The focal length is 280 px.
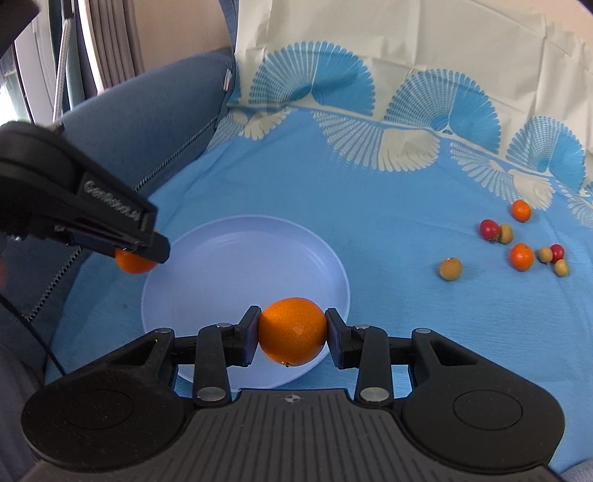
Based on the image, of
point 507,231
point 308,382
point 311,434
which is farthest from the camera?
point 507,231

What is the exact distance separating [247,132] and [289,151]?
0.365ft

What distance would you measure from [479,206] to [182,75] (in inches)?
22.56

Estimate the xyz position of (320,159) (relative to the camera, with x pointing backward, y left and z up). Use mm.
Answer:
(-426, -42, 143)

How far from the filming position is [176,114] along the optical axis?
0.396 m

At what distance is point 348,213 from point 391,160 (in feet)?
0.532

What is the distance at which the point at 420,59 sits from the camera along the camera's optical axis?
1.367ft

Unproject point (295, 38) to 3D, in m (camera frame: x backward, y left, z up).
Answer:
(-0.445, -0.003, 0.428)

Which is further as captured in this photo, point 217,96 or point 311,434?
point 217,96

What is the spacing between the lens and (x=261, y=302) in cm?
25.7

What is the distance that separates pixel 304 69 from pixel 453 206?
37.9 cm

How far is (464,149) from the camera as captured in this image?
0.461m

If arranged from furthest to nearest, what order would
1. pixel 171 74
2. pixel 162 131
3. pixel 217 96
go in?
pixel 217 96 > pixel 171 74 > pixel 162 131

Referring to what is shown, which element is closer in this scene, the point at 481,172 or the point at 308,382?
the point at 308,382

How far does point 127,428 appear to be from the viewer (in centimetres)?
4.0

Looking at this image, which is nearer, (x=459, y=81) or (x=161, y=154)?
(x=161, y=154)

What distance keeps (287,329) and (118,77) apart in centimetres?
97.1

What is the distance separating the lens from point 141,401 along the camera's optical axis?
0.161 ft

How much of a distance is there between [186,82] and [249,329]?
0.496m

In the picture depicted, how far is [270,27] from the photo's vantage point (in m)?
0.436

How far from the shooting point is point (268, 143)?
1.450 ft

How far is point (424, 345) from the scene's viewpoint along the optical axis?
0.080 metres

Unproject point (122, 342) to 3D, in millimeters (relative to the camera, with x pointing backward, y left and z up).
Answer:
(-222, 167, -91)
